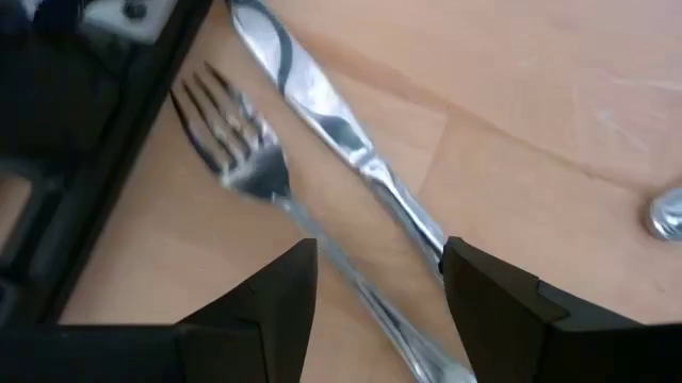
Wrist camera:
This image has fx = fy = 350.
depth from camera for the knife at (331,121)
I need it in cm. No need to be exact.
15 cm

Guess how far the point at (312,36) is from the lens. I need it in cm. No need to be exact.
16 cm

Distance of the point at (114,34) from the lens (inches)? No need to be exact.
5 in

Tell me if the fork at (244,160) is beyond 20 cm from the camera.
no

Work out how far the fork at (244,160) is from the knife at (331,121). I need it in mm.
42 mm

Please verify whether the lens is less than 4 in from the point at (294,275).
yes

